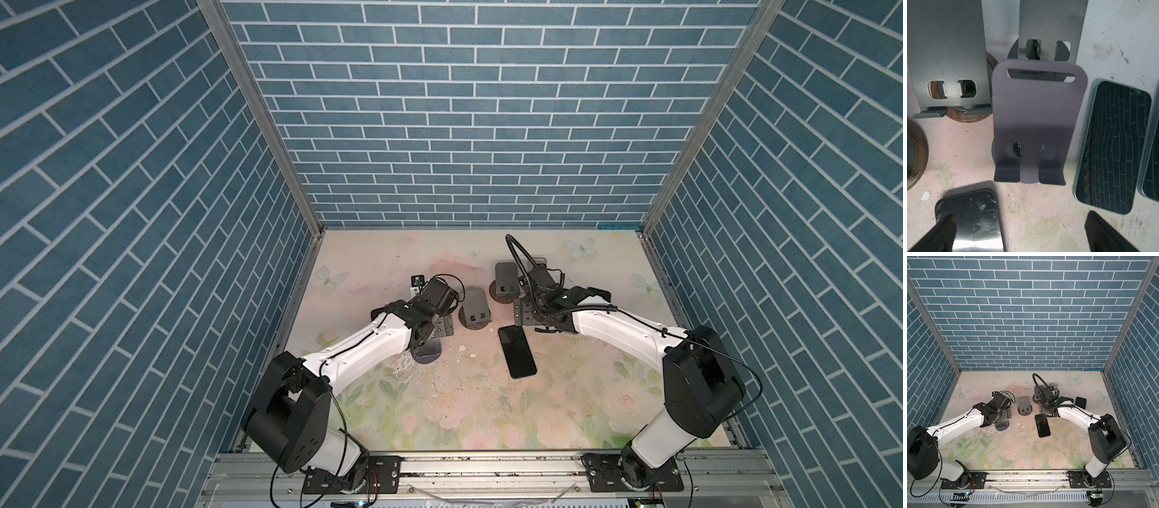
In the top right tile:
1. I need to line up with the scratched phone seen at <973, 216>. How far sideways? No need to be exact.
5 centimetres to the left
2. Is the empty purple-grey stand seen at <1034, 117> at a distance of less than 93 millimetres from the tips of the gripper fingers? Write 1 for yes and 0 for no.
1
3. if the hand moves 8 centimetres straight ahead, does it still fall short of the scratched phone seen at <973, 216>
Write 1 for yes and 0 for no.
0
